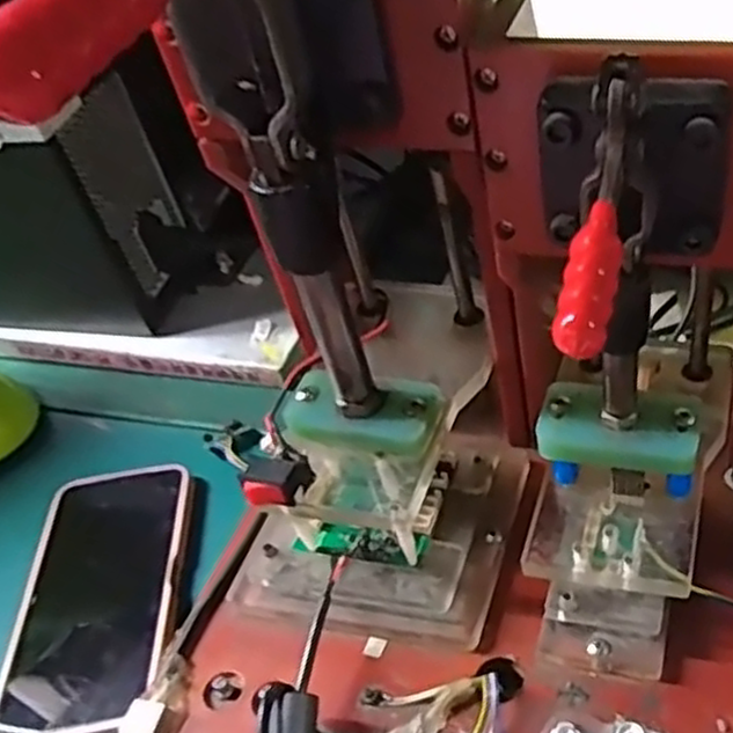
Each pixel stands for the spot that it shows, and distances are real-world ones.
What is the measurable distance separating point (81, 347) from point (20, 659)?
247 mm

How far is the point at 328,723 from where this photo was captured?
323 mm

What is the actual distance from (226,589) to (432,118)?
221 millimetres

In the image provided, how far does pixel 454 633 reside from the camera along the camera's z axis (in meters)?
0.334

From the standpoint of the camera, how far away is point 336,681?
1.100 ft

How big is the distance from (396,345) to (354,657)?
13.9cm

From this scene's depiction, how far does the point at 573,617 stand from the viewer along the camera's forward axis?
1.036 ft

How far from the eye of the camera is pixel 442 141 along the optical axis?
28.7 centimetres

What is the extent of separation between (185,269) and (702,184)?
47.9 centimetres

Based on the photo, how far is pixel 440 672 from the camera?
0.332m

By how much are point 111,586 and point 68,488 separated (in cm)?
7.3

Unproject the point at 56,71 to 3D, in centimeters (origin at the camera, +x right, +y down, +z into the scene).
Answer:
(-5.5, -5.5, 18.2)

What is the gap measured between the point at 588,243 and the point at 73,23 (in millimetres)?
117

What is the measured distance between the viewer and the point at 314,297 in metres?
0.307

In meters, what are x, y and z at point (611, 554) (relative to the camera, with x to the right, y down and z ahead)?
(0.098, 0.075, 0.311)

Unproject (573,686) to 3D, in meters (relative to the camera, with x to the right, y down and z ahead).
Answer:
(0.083, 0.128, 0.309)

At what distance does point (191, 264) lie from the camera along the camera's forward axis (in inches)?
26.50

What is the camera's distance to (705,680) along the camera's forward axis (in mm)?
295
